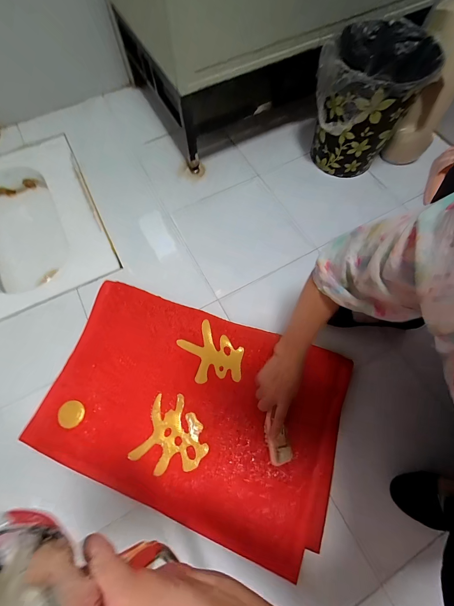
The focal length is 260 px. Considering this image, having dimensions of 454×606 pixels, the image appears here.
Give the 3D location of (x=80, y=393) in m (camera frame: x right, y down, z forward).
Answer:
(-0.310, 0.190, 0.556)

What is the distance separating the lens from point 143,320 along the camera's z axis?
0.586 metres

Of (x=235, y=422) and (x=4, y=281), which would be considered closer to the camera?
(x=235, y=422)

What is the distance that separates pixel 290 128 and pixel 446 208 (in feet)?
2.376

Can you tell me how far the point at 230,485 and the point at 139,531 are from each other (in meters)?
0.181

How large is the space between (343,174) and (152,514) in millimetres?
949

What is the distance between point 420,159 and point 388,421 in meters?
0.744

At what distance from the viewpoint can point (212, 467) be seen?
50.3 cm

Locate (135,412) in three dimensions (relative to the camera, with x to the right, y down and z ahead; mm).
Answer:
(-191, 226, 546)

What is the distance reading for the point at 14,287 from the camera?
30.36 inches

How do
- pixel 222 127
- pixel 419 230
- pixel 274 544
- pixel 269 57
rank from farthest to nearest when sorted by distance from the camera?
pixel 222 127
pixel 269 57
pixel 274 544
pixel 419 230

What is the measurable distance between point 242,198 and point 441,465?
0.773m

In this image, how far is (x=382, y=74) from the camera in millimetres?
623

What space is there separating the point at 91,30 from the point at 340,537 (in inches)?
55.35

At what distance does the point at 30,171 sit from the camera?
0.804m

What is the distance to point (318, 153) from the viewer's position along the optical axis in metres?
0.740

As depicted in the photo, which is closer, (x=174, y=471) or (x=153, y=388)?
(x=174, y=471)

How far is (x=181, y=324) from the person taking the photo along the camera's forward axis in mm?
579

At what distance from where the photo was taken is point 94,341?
58.7cm

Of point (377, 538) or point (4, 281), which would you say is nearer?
point (377, 538)

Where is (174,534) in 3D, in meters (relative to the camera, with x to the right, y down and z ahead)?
(-0.096, 0.426, 0.486)

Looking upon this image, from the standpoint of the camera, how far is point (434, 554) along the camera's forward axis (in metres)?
0.450

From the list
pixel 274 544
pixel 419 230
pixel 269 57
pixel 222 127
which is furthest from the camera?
pixel 222 127
